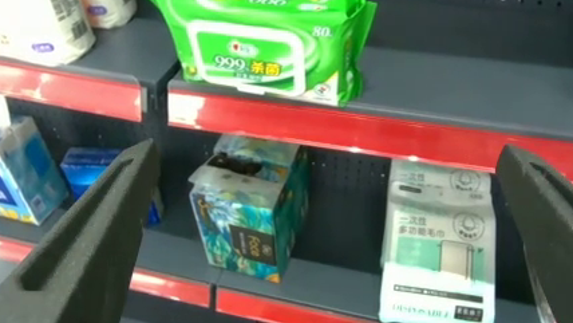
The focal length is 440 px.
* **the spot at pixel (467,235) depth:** 70 centimetres
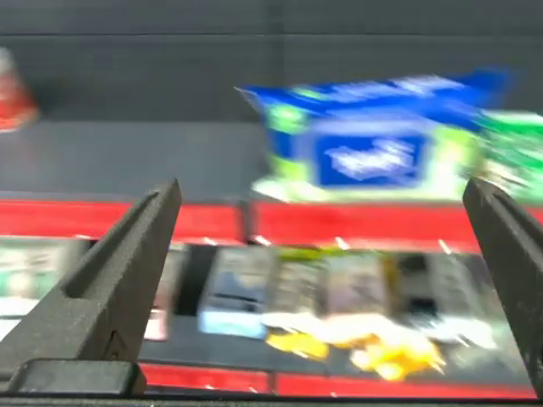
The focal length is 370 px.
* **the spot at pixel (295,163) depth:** 30 centimetres
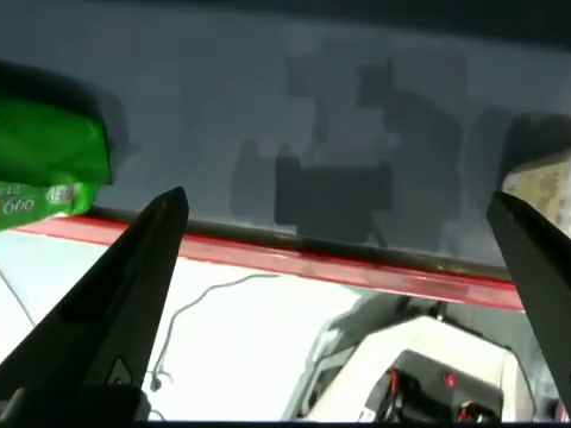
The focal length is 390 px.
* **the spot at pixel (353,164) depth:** 24 centimetres
